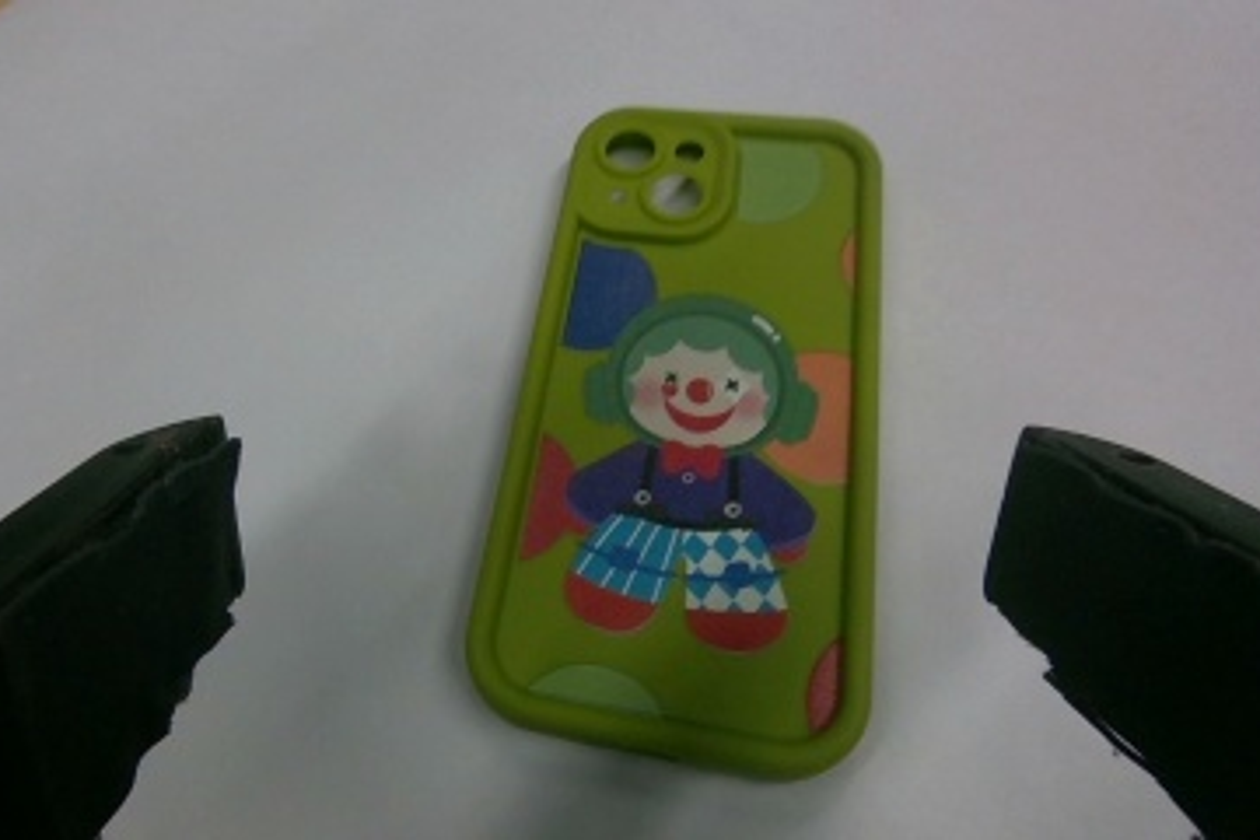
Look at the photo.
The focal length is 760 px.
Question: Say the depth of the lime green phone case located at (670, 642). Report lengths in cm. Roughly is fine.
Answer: 14 cm.

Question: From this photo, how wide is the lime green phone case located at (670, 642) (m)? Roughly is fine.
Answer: 0.07 m.

